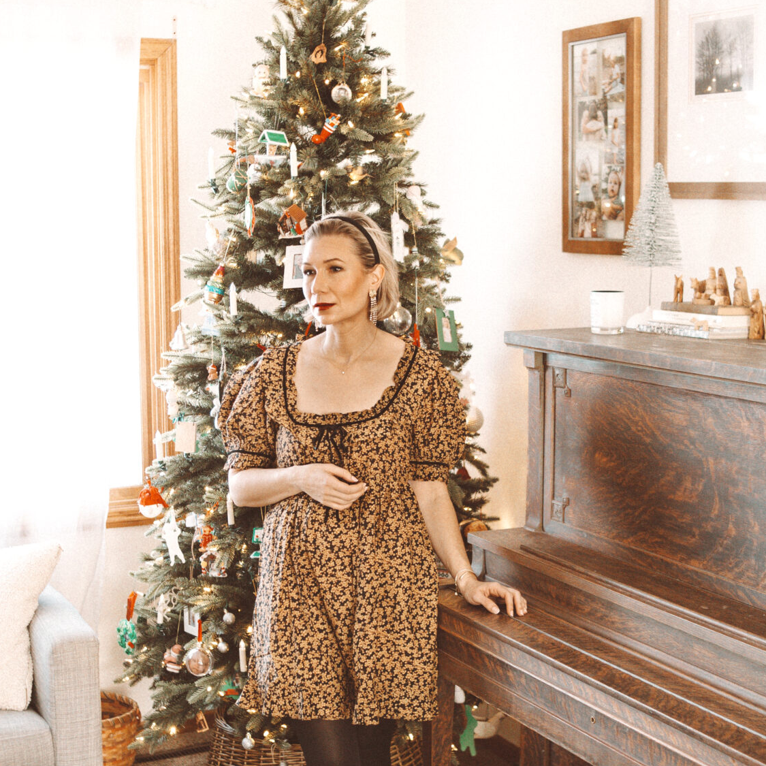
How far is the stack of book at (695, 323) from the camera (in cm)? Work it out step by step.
Edges: (629, 318), (749, 327)
Real size ~ 24.6 cm
Apparent size = sqrt((749 - 629)**2 + (327 - 318)**2) = 120 px
Focal length ~ 1170 px
Distance = focal length * real size / apparent size = 1170 * 24.6 / 120 = 239.8 cm
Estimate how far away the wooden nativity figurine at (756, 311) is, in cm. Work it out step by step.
Edges: (756, 288), (756, 340)
Real size ~ 10.5 cm
Apparent size = 340 - 288 = 52 px
Distance = focal length * real size / apparent size = 1170 * 10.5 / 52 = 236.2 cm
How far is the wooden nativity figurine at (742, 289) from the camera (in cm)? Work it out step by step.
Edges: (740, 266), (739, 306)
Real size ~ 8.1 cm
Apparent size = sqrt((740 - 739)**2 + (306 - 266)**2) = 40 px
Distance = focal length * real size / apparent size = 1170 * 8.1 / 40 = 236.9 cm
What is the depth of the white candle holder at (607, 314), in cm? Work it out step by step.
Edges: (607, 289), (607, 334)
Real size ~ 9.7 cm
Apparent size = 334 - 289 = 45 px
Distance = focal length * real size / apparent size = 1170 * 9.7 / 45 = 252.2 cm
